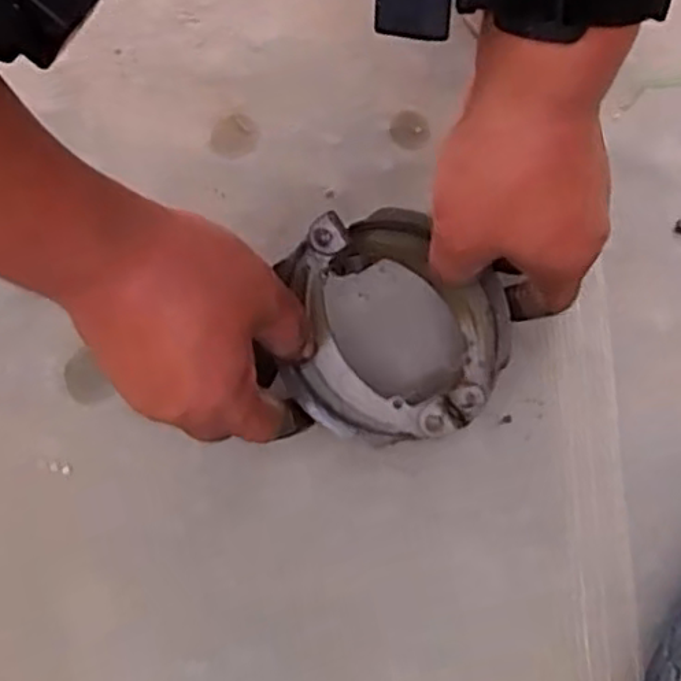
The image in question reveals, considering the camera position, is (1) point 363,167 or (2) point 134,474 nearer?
(2) point 134,474

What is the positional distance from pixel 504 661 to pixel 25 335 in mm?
300

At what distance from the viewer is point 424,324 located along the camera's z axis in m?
0.448

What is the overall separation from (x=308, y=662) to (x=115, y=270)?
21.0 centimetres

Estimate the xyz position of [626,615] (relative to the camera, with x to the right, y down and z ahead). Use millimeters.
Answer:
(137, 131, 385)

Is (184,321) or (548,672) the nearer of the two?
(184,321)

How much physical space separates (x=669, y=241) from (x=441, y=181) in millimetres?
184

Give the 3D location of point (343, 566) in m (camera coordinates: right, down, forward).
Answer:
(0.002, 0.111, 0.403)

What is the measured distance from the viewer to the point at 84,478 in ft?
1.406

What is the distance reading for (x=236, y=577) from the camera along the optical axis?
0.404 m

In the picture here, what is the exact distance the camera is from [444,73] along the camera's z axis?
0.517 m

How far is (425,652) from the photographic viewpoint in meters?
0.389

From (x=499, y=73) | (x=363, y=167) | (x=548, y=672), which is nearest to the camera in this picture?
(x=499, y=73)

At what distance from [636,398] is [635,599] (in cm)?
10.2

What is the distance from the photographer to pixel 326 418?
15.29 inches

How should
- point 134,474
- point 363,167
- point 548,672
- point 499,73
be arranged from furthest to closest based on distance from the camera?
point 363,167 > point 134,474 > point 548,672 > point 499,73

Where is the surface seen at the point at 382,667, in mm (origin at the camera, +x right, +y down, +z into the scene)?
(20, 154, 386)

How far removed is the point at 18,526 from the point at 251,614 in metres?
0.126

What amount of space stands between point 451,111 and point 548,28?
23.4 cm

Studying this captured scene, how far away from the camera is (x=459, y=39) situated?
51.7cm

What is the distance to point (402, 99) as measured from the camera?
1.681 ft

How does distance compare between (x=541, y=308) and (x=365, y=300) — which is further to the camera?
(x=365, y=300)

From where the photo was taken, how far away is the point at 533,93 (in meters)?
0.301
